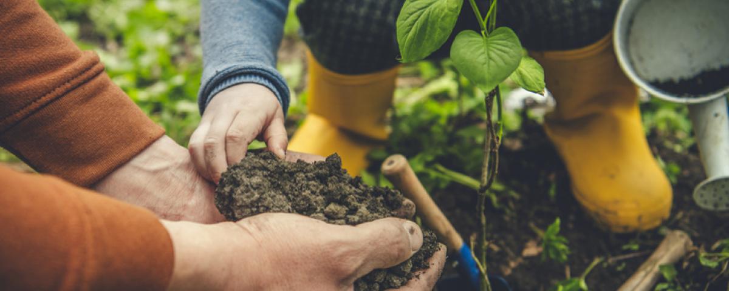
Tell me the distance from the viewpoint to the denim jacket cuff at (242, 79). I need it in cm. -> The camera is 62.1 cm from the denim jacket cuff at (242, 79).
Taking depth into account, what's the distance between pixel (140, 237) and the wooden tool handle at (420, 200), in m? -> Approximately 0.256 m.
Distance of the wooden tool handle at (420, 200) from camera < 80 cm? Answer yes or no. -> Yes.
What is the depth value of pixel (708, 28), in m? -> That's 0.665 m.
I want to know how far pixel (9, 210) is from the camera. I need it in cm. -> Its depth is about 40.1 cm.
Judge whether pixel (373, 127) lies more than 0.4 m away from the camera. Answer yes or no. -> Yes.
